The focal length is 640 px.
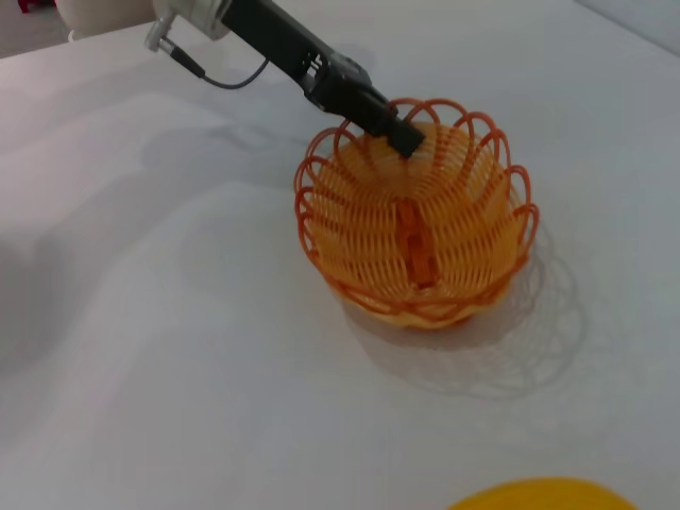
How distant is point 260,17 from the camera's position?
1.141 feet

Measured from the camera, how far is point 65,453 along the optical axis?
29.8cm

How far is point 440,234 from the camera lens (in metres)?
0.370

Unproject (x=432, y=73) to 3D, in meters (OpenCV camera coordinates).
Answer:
(0.071, -0.152, 0.538)

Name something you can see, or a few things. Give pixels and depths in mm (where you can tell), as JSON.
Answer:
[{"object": "basket", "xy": [425, 239], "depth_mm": 368}, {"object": "banana", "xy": [547, 495]}]

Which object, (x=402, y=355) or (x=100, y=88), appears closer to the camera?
(x=402, y=355)

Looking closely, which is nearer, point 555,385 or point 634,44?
point 555,385

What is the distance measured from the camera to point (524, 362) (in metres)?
0.309

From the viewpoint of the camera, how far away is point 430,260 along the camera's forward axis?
35.6cm

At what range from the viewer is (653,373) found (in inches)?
11.72

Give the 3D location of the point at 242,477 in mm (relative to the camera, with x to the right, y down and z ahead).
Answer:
(-45, 95, 279)

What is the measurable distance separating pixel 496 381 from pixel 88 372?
20.5 cm

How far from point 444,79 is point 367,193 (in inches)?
7.16

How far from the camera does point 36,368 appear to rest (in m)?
0.339

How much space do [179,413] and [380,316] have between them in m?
0.107

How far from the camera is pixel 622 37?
54.9 cm

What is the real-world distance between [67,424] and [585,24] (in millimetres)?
521
